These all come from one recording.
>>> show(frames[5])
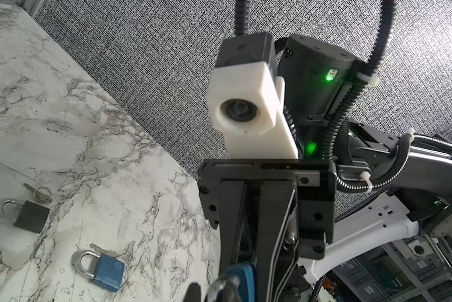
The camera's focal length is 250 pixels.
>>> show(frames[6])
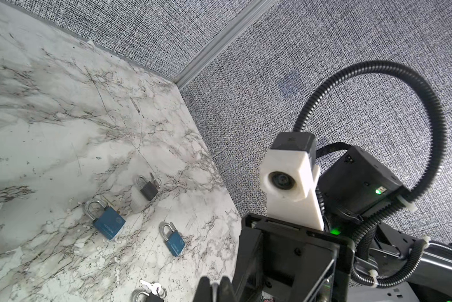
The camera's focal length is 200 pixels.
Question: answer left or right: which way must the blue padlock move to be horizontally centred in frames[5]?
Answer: Right

